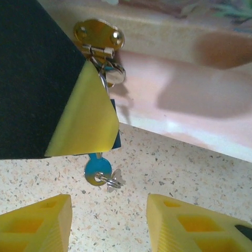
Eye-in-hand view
finger alignment to the pink box at <189, 100>: 0.042 m right, 0.038 m up
up-down alignment to the gold hasp at <97, 33>, tool frame: 0.070 m up
delta to the padlock at <116, 142> (gripper frame): 0.004 m right, 0.019 m up, 0.024 m forward
side shift to align with the gold hasp at <97, 33>: 0.005 m left
in-plane offset from the tool axis to the key at <97, 169>: 0.006 m left, 0.005 m up
viewer distance to the key at <97, 169>: 0.107 m
forward distance from the jaw tips along the tool axis to the pink box at <189, 100>: 0.035 m
forward reach from the fingertips to the gold hasp at <97, 33>: 0.031 m
